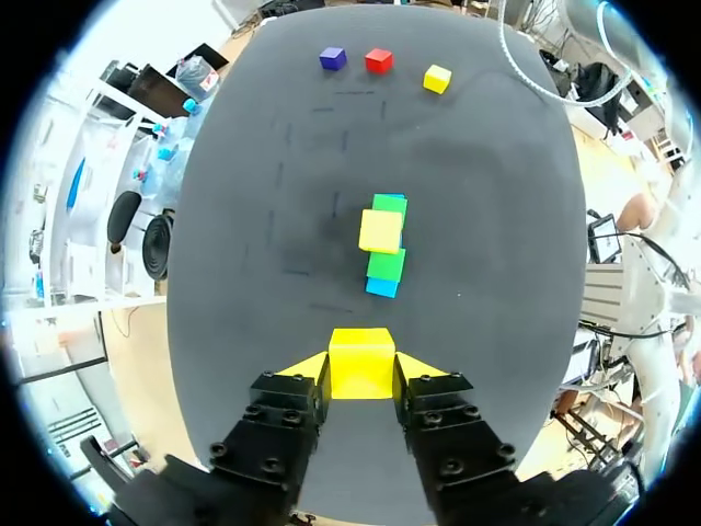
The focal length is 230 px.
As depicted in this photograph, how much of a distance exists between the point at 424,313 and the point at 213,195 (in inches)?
13.58

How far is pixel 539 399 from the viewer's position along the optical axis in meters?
0.23

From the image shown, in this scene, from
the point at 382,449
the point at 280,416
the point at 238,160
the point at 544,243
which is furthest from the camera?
the point at 238,160

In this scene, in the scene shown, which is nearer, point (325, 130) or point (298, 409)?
point (298, 409)

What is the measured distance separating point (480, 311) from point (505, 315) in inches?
1.49

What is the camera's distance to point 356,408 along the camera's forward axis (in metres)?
0.26

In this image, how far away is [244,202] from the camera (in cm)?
28.3

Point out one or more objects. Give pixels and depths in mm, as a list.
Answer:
- yellow cube (362, 362): 109 mm

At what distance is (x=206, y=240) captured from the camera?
0.29 metres

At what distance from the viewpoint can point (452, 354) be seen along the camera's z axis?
25.1cm

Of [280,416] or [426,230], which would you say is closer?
[280,416]

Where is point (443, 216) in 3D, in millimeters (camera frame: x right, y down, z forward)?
(96, -60, 254)

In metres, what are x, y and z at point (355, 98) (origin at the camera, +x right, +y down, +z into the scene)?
(-0.008, -0.245, 0.267)

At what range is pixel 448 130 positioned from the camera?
252mm

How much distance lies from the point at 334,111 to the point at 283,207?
0.516 ft

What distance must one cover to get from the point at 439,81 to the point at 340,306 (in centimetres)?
33.3

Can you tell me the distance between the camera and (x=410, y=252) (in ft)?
0.85

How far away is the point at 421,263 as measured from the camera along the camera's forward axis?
0.26 metres
